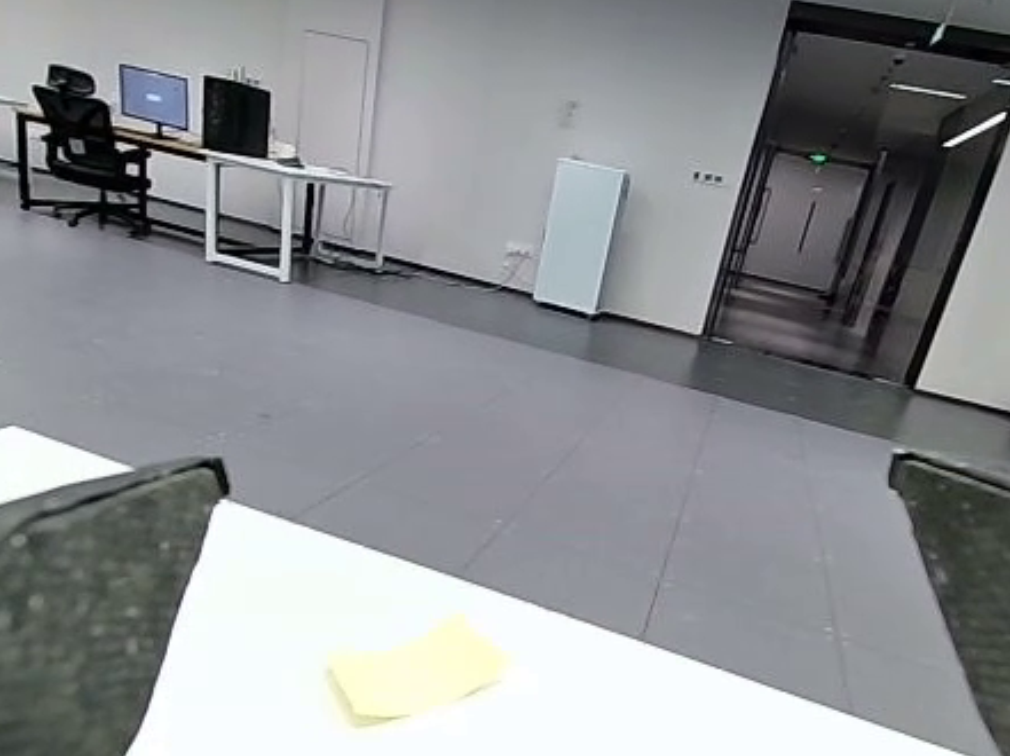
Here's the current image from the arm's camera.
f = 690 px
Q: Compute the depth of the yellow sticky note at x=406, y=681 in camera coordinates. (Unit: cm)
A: About 36.6 cm.
